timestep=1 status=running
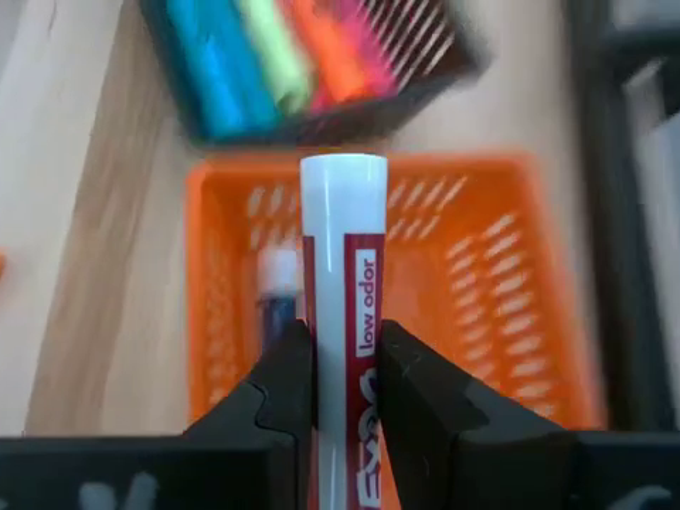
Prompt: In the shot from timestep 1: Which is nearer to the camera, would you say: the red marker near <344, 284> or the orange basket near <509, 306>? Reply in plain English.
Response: From the camera's viewpoint, the closer of the red marker near <344, 284> and the orange basket near <509, 306> is the red marker.

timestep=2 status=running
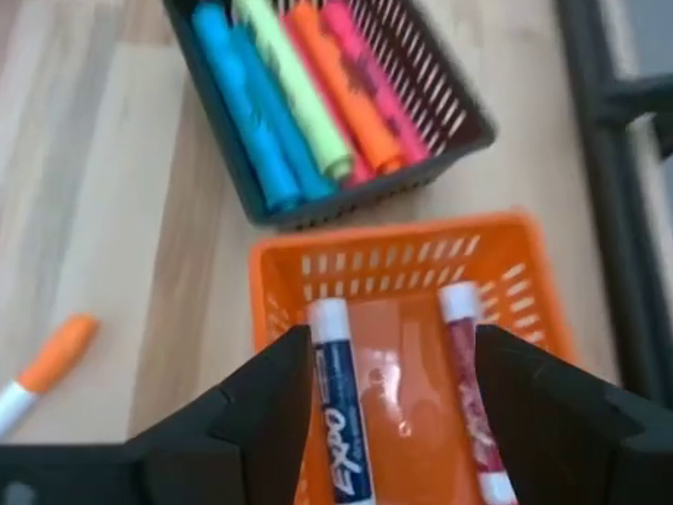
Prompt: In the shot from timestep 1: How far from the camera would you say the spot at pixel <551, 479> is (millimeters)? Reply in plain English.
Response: The camera sees the spot at pixel <551, 479> at a depth of 42 mm.

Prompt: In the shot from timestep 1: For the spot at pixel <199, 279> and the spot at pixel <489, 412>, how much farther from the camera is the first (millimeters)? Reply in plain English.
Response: The extra depth of the spot at pixel <199, 279> over the spot at pixel <489, 412> is 65 mm.

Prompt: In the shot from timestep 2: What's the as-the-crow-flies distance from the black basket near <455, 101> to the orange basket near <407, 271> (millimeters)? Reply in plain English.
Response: The direct distance between the black basket near <455, 101> and the orange basket near <407, 271> works out to 82 mm.

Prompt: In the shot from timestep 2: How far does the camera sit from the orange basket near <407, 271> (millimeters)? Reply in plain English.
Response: Judging by eye, the orange basket near <407, 271> is 213 mm from the camera.

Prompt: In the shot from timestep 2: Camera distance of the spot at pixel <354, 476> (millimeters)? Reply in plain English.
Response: The camera's distance to the spot at pixel <354, 476> comes out to 189 mm.

